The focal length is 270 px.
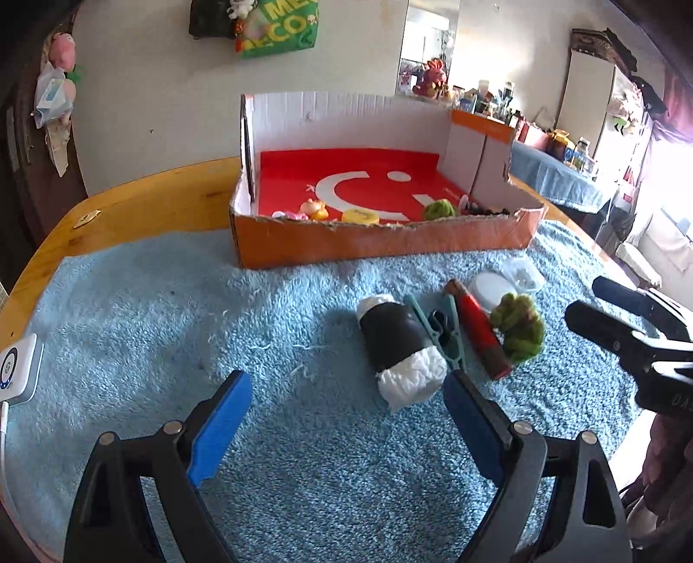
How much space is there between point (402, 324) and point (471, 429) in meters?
0.065

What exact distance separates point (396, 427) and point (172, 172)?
485 mm

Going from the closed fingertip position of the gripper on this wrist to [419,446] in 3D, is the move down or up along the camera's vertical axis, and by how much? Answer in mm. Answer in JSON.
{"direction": "down", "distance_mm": 34}

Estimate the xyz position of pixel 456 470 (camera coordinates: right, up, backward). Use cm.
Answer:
(5.1, -8.0, -9.8)

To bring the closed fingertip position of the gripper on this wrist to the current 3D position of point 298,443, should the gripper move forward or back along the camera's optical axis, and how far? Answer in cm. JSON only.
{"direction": "back", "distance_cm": 2.5}

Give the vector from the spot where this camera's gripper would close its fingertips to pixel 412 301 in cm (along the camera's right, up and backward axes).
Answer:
(3.9, 3.4, -2.5)

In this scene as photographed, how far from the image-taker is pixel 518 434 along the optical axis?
0.062 meters

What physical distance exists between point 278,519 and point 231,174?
386mm

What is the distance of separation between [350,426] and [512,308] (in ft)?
0.375

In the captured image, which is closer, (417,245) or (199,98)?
(417,245)

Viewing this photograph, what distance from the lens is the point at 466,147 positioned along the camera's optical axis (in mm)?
290

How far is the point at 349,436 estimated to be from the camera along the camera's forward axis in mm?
110

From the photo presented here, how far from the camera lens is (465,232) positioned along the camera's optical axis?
7.32 inches

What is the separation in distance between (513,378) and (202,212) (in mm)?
310

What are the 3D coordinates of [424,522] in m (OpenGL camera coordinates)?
(0.033, -0.097, -0.081)

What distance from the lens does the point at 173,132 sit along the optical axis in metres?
0.853

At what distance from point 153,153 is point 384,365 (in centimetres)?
142.5

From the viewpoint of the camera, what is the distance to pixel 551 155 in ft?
3.391

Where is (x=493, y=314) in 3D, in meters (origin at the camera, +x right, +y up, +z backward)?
(0.089, -0.009, -0.143)

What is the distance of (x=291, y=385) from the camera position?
12.4cm

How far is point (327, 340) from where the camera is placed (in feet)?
0.470

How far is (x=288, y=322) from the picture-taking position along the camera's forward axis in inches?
5.84

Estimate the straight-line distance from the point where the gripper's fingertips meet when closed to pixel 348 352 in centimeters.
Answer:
1.1

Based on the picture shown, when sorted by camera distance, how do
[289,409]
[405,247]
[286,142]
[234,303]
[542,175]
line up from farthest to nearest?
[542,175] → [286,142] → [405,247] → [234,303] → [289,409]

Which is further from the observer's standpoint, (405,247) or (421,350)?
(405,247)

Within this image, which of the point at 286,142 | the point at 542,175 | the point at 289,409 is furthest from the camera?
the point at 542,175

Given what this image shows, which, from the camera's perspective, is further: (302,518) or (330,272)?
(330,272)
